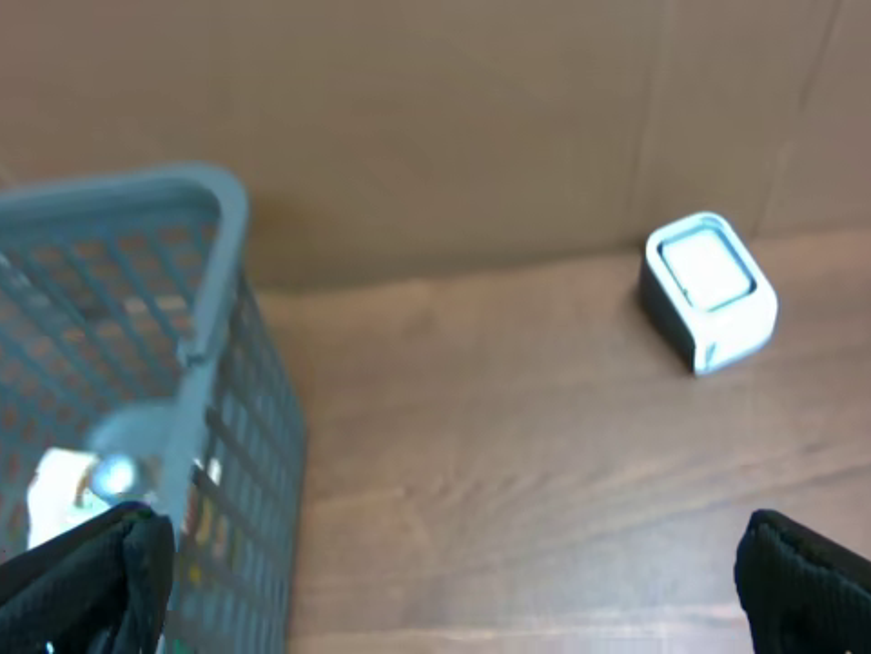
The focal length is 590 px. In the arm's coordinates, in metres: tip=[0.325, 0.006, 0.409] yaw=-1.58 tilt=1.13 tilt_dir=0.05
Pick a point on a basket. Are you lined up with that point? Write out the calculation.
Basket: at (205, 202)
Spot straight below the gripper: below the picture
Offset right in the picture ≈ -0.182 m
Offset up in the picture ≈ 0.286 m
Picture right, in the arm's axes = (cos(yaw), sin(yaw)) = (cos(-1.58), sin(-1.58)) = (-0.009, -1.000)
Picture up, in the arm's axes = (-sin(yaw), cos(yaw)) = (1.000, -0.009)
Move = offset right × picture right + offset up × picture up = -0.182 × (-0.009, -1.000) + 0.286 × (1.000, -0.009) = (0.288, 0.179) m
New position = tip + move = (0.325, 0.006) + (0.288, 0.179) = (0.613, 0.185) m
Distance to move = √(0.288² + 0.179²) = 0.339 m
Lined up (within 0.02 m)? 0.339 ≥ 0.02, so no
